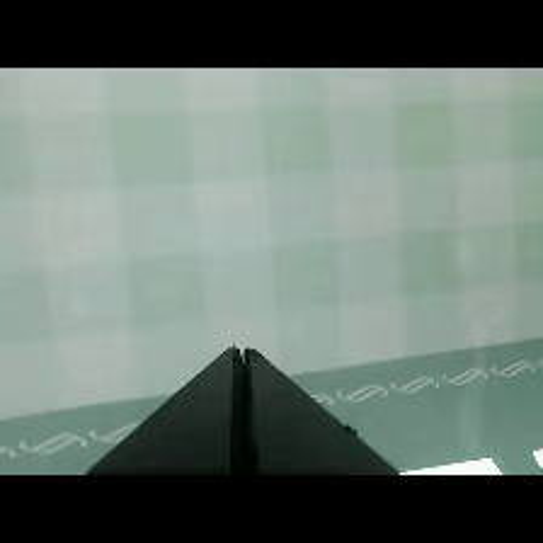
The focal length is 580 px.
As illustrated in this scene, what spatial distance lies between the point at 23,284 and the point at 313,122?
0.583 ft

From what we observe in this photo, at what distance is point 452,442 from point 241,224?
7.70 inches

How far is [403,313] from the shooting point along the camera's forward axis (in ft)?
1.15

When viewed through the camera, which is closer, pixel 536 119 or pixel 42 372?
pixel 42 372

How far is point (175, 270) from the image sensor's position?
311 mm

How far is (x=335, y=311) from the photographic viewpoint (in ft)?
1.11

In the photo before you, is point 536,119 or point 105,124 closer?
point 105,124

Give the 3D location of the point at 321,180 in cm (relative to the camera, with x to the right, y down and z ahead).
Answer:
(3.9, -5.7, 32.9)

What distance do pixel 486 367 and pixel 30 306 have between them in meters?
0.28

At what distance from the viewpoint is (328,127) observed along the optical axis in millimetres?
328

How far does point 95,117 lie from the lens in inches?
11.57

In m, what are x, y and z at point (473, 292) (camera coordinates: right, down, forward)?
(0.138, 0.007, 0.363)

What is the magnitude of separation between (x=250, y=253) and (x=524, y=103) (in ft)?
0.65

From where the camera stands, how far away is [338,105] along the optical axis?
1.079 ft

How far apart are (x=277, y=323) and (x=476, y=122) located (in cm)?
17.3

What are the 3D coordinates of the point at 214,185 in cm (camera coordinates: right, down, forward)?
(-2.1, -5.1, 31.3)

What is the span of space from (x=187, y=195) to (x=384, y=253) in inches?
4.75

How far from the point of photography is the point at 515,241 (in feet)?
1.21

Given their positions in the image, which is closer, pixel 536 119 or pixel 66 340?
pixel 66 340

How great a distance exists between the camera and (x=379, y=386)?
13.83 inches

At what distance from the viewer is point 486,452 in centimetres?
37.8
